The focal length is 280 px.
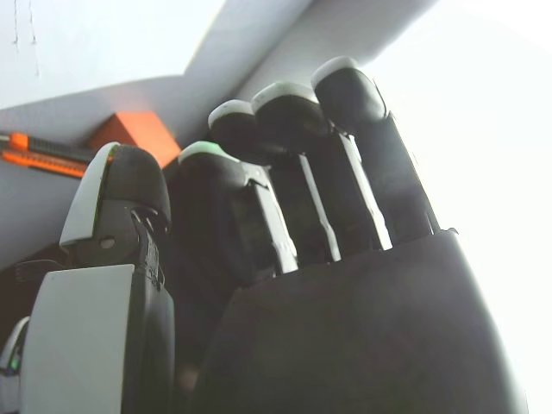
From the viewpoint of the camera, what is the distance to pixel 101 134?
0.310m

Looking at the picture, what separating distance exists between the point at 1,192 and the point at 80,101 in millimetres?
159

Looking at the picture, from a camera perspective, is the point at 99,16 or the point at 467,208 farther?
the point at 467,208

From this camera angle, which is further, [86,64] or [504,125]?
[504,125]

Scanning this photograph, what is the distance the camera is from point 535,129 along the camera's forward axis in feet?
0.954

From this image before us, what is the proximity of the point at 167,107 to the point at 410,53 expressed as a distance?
0.965 ft

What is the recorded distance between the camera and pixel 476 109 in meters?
0.311

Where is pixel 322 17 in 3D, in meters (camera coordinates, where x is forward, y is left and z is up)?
(0.340, -0.032, 0.244)

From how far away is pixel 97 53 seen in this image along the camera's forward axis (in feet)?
0.650

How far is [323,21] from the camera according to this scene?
34.3 centimetres

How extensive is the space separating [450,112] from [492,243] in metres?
0.178

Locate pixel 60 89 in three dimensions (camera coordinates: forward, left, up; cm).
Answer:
(21.0, 17.7, 9.9)

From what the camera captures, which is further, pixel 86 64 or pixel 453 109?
pixel 453 109

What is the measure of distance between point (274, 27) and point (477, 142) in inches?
10.73

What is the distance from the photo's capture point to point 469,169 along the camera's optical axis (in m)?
0.346

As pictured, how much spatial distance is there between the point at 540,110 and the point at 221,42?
13.04 inches

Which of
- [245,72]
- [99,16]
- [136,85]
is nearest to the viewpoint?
[99,16]

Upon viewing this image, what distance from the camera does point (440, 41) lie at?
0.967ft

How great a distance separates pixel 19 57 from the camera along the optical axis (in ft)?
0.532

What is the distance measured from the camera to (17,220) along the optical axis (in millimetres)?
388

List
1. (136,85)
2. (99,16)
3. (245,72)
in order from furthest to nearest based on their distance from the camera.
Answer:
(245,72) > (136,85) > (99,16)

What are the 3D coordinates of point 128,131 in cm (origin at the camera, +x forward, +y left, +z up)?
(29.9, 17.6, 9.4)

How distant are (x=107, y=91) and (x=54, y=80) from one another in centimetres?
5.5
